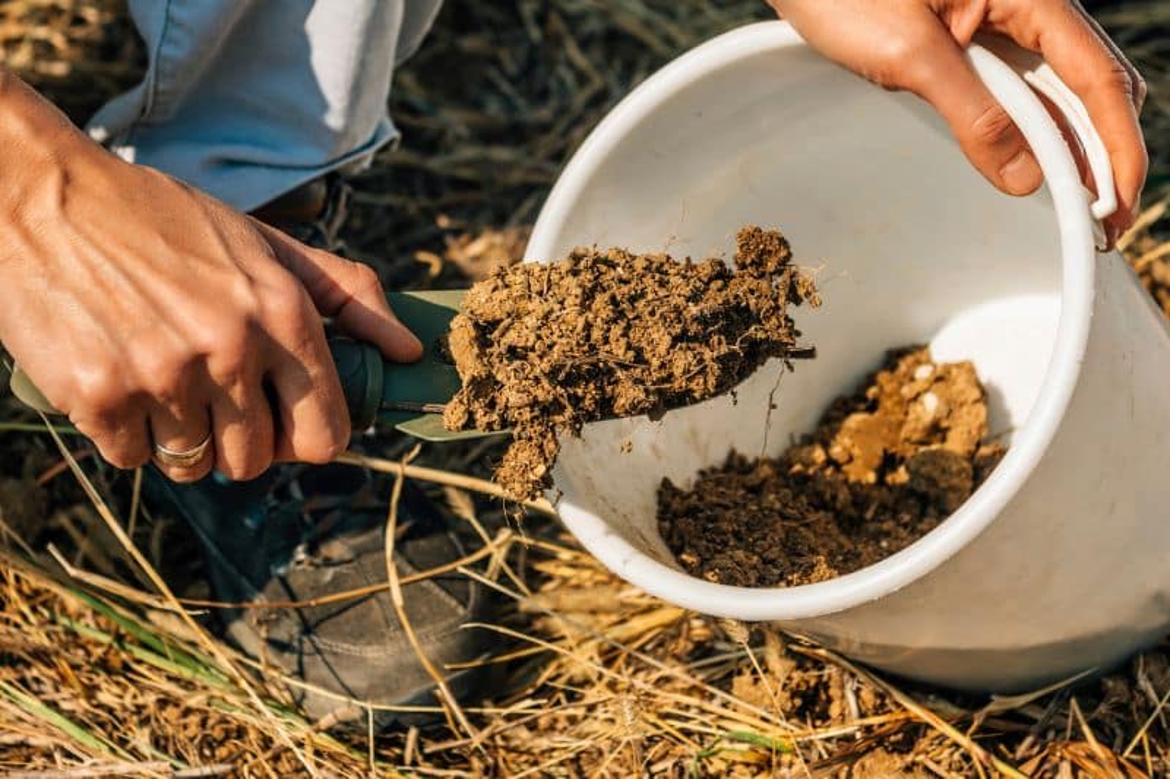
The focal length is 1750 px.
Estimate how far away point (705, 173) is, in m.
0.789
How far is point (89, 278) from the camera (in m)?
0.645
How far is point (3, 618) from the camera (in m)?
0.870
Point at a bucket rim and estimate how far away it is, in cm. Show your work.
Position in the image: (1024, 437)
Edge pixels: (805, 617), (971, 47)
Apparent size = √((971 - 805)² + (617 - 47)²) = 594 px
True size ≈ 22.3 cm
Depth = focal length × true size / apparent size = 1750 × 22.3 / 594 = 65.7 cm
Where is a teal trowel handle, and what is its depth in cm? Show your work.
Position in the image: (348, 370)
Edge pixels: (12, 390), (383, 379)
Apparent size = √((383 - 12)² + (390 - 379)²) = 371 px
True size ≈ 14.5 cm
Depth = focal length × true size / apparent size = 1750 × 14.5 / 371 = 68.4 cm
